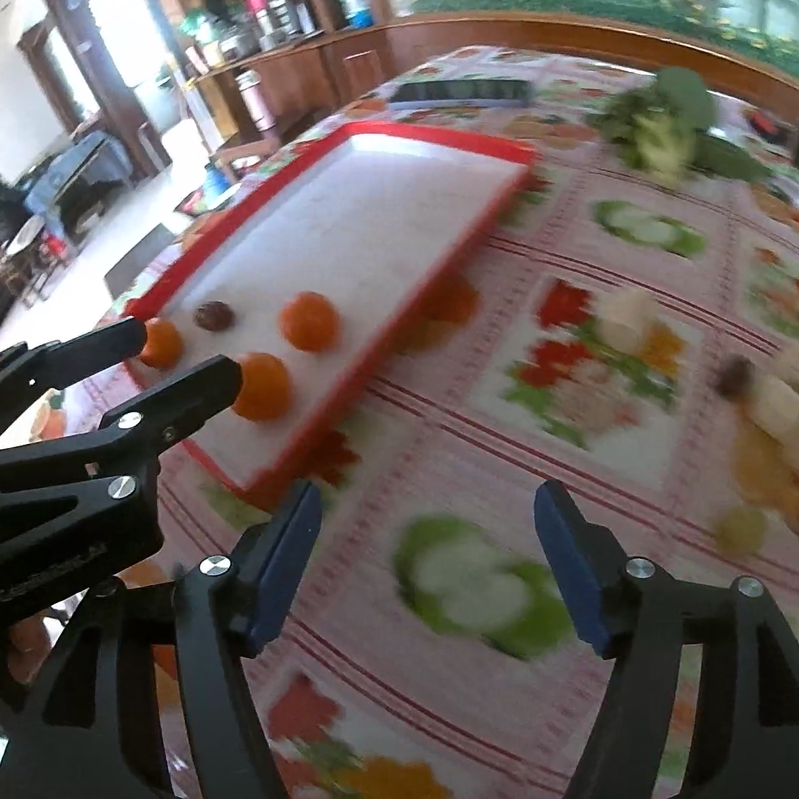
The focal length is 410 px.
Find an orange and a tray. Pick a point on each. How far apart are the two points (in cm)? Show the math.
Orange: at (266, 395), depth ≈ 18.9 cm
Tray: at (380, 207), depth ≈ 28.6 cm
Offset in the image plane ≈ 14.5 cm
Depth offset = 28.6 − 18.9 = 9.7 cm
Total distance = √(offset in the image plane² + depth offset²) = √(14.5² + 9.7²) = 17.4 cm
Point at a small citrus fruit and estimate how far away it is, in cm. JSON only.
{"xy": [163, 348], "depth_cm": 23.0}
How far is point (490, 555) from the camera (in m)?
0.156
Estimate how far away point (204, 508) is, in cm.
18.8
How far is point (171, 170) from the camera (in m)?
2.513
